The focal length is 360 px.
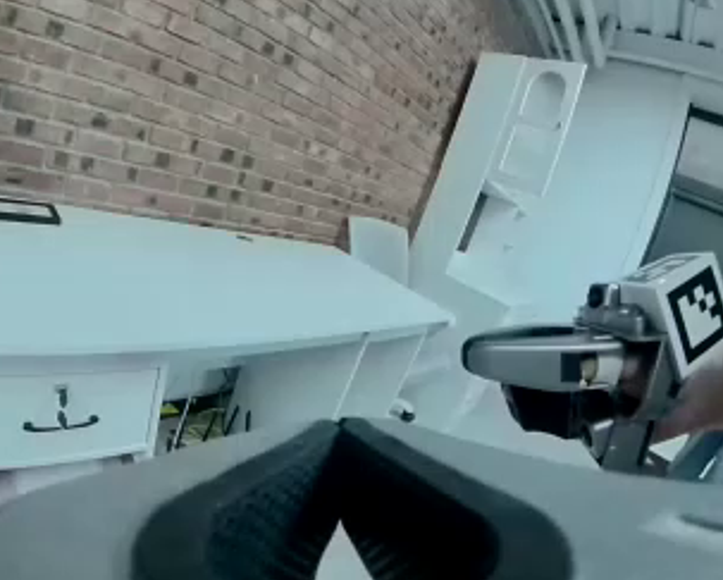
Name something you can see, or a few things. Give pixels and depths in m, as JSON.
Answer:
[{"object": "desk", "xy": [151, 290], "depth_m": 0.559}]

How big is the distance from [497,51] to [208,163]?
1905mm

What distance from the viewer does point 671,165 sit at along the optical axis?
6.980 ft

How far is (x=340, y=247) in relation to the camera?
153.1 cm

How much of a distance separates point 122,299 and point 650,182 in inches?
124.56

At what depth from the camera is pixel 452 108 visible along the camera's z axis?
1733 mm

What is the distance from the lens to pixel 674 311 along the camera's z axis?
187 mm

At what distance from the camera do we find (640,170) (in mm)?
2251

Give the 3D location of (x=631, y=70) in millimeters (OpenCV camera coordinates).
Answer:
(2242, -1726, 2235)

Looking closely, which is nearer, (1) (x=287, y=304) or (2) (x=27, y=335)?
(2) (x=27, y=335)

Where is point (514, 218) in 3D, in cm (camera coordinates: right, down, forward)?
(100.1, -45.3, 222.3)

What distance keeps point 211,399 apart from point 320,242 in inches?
29.63

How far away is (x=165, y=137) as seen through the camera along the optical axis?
0.827 meters

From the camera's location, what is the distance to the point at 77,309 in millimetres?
414

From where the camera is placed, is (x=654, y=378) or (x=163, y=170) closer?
(x=654, y=378)

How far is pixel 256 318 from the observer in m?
0.633

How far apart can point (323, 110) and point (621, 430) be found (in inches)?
48.74

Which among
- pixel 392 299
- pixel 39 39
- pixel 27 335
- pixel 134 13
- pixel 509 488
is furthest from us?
pixel 392 299
